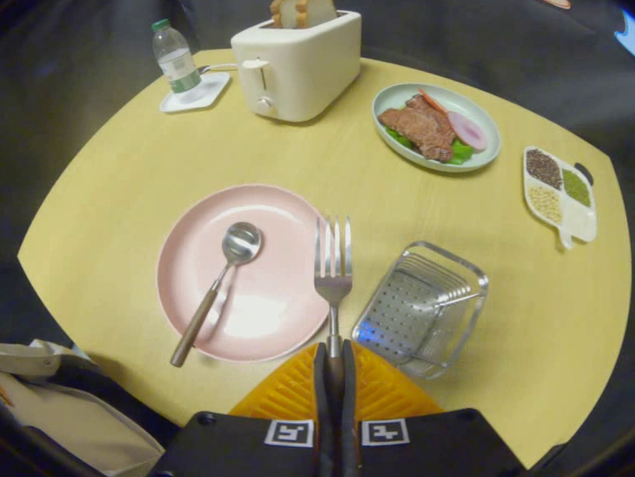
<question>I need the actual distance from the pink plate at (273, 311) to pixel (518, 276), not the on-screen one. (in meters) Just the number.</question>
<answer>0.294</answer>
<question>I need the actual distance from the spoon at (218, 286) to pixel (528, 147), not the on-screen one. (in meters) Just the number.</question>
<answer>0.502</answer>
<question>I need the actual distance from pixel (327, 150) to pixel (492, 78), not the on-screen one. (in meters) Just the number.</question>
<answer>0.463</answer>
